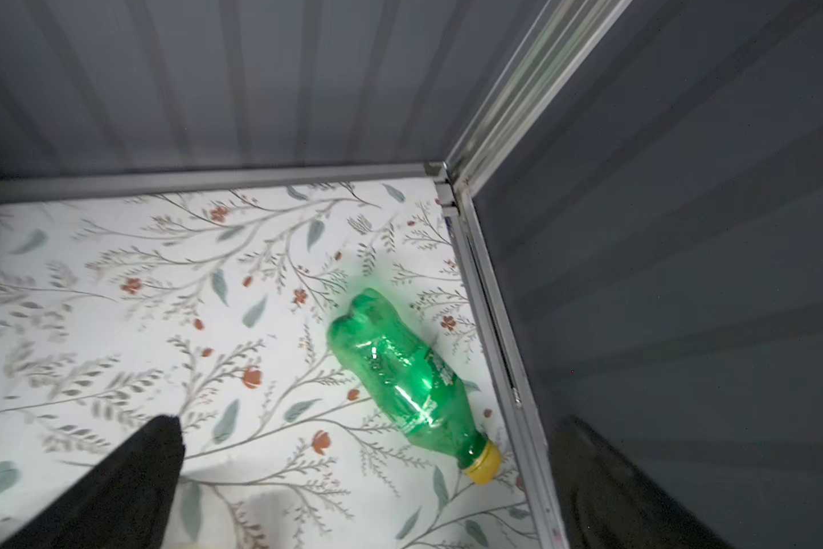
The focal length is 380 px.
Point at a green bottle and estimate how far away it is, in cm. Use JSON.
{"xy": [412, 385], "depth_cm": 28.7}
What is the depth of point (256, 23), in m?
0.273
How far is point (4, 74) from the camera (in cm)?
27.2
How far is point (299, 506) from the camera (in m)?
0.288
